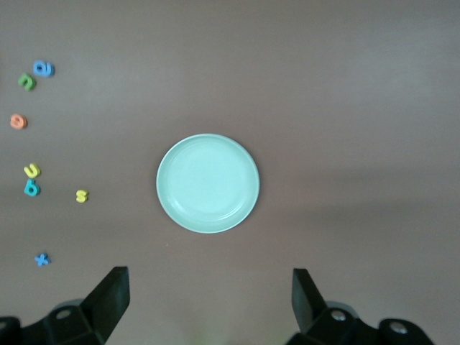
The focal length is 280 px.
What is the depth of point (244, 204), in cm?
55.8
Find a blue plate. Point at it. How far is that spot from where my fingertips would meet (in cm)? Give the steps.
Where the fingertips would meet: at (213, 274), depth ≈ 16.4 cm
Blue plate: at (208, 175), depth ≈ 55.6 cm
Forward = object depth - fingertip depth = 55.6 - 16.4 = 39.2 cm
Right of the fingertips ≈ -3.5 cm
Down from the fingertips ≈ -5.6 cm
Total distance = √(forward² + right² + down²) = √(39.2² + (-3.5)² + (-5.6)²) = 39.8 cm
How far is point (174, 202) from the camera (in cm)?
56.3
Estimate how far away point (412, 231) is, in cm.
57.4
